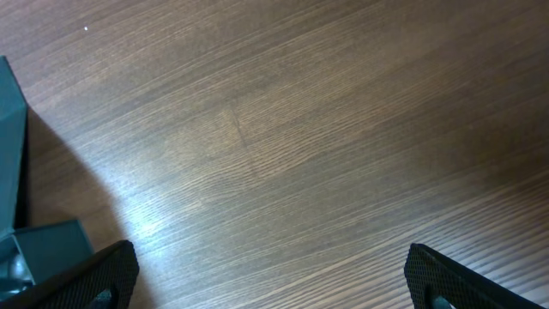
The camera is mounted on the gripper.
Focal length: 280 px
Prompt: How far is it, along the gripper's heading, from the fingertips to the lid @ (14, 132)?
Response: ~24.7 centimeters

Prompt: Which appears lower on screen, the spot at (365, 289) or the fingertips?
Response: the spot at (365, 289)

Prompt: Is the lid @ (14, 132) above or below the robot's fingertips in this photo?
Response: above

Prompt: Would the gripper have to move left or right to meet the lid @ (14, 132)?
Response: left

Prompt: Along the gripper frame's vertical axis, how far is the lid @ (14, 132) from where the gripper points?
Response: down 4.7 centimeters

